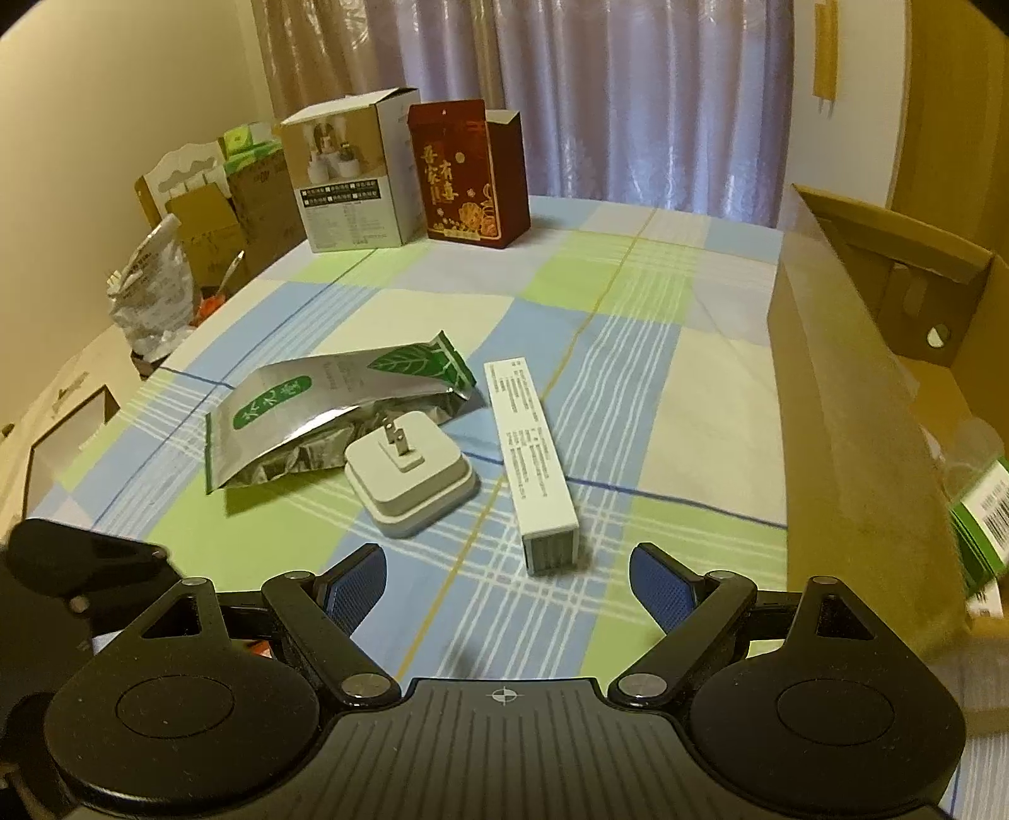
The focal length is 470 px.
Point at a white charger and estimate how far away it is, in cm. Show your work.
Position in the image: (408, 474)
Edge pixels: (381, 427), (437, 518)
Size in the image = √((437 − 381)² + (518 − 427)²) = 107 px
Actual size ≈ 6.1 cm
Distance from the camera = focal length × actual size ÷ size in the image = 470 × 6.1 ÷ 107 = 26.8 cm
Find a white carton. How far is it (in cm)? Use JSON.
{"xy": [544, 511], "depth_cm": 20.8}
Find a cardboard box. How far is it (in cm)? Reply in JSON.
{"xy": [467, 149], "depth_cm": 40.8}
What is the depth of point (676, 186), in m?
1.217
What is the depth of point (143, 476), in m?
0.300
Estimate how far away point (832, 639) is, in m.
0.059
